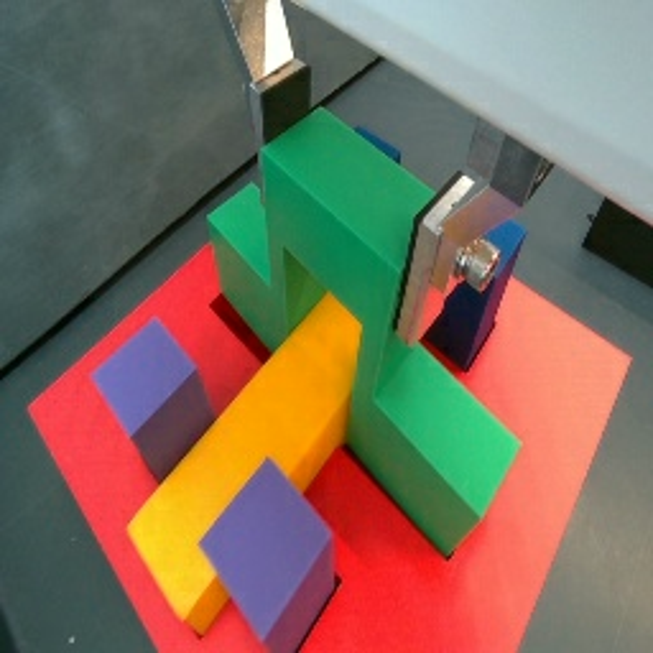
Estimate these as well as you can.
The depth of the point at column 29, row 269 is 29.3 cm.
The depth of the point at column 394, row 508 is 18.1 cm.
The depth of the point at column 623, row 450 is 24.4 cm.
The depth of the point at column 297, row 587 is 11.8 cm.
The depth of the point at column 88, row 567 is 22.5 cm.
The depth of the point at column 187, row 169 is 35.5 cm.
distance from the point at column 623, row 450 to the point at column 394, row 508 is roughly 16.6 cm
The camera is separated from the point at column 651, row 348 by 27.7 cm.
